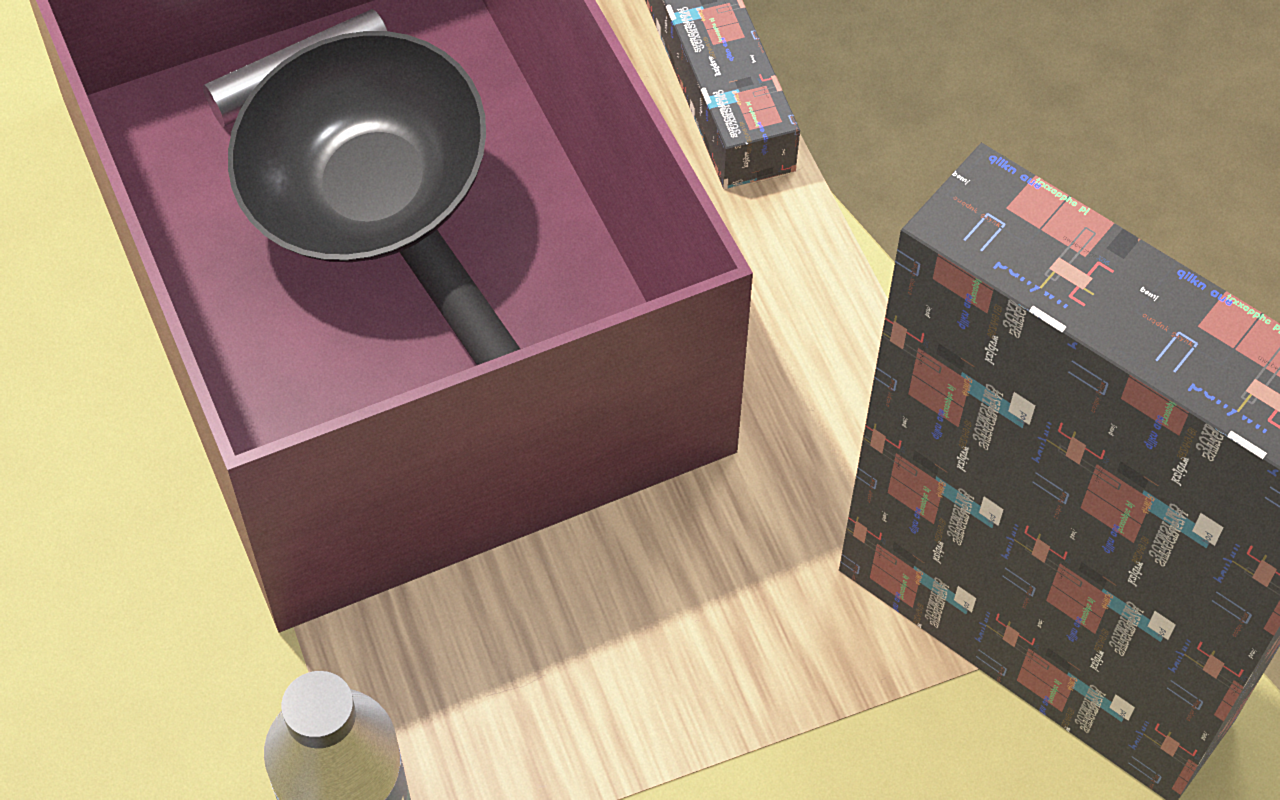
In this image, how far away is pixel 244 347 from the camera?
121.8 centimetres

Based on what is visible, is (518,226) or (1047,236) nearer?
(1047,236)

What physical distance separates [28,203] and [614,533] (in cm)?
39.9

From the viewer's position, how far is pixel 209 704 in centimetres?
111.3

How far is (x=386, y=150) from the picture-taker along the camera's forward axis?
1246 mm

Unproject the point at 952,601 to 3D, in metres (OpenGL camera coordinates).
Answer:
(0.154, -0.099, -1.090)

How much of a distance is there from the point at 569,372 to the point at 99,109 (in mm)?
415

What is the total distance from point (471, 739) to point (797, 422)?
250 mm

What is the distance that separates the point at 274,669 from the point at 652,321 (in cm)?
27.1

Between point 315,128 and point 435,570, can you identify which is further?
point 315,128

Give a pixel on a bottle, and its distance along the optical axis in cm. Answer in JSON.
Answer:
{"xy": [333, 744], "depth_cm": 93.9}

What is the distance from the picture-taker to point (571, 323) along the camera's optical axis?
1.227 m

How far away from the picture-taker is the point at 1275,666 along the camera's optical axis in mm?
2092

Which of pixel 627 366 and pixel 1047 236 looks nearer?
pixel 1047 236

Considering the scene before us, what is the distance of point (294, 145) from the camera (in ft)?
4.093

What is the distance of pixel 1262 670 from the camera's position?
3.375 feet

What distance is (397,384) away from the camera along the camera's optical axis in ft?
3.957

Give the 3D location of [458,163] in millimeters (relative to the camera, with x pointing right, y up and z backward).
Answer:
(-100, 131, -1226)
